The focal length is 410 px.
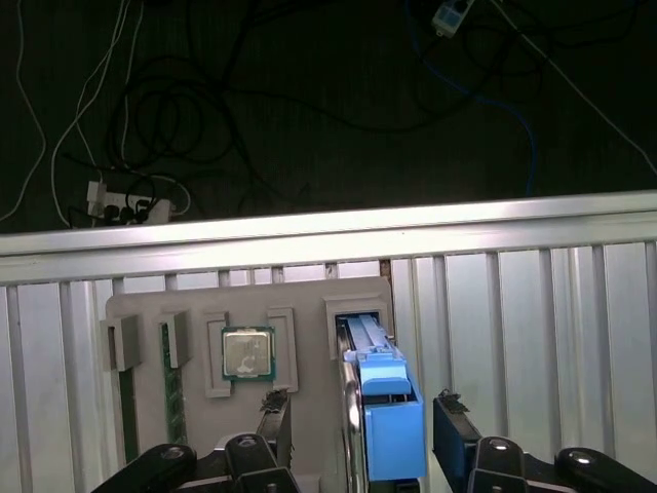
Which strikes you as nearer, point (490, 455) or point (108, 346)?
point (490, 455)

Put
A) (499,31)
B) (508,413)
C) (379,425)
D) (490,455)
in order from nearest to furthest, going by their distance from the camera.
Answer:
(490,455)
(379,425)
(508,413)
(499,31)

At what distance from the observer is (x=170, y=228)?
0.30 metres

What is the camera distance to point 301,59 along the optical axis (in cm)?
110.2

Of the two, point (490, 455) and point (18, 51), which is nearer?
point (490, 455)

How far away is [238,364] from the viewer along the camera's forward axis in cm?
27.9

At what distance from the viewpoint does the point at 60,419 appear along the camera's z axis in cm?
29.8

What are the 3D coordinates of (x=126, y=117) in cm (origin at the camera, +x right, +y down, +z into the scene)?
(-55.9, -37.2, 111.8)

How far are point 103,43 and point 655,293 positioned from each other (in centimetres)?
133.6

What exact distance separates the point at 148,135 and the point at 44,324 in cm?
94.7

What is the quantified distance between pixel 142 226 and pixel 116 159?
968 mm

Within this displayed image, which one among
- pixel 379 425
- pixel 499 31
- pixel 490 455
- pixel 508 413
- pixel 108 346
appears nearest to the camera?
pixel 490 455

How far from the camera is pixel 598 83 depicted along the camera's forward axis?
3.647 ft

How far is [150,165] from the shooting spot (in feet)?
3.67

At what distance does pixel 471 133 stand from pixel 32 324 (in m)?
1.09

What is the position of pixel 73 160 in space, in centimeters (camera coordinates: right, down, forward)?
(-71.4, -25.5, 112.6)

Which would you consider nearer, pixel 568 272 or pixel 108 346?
pixel 108 346

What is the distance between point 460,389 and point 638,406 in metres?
0.13

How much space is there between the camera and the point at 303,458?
0.952 feet

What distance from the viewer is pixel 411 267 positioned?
11.76 inches

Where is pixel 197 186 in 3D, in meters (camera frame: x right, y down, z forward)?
(-0.361, -0.180, 1.119)

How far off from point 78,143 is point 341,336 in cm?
118.9

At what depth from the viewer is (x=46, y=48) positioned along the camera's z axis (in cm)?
112.2
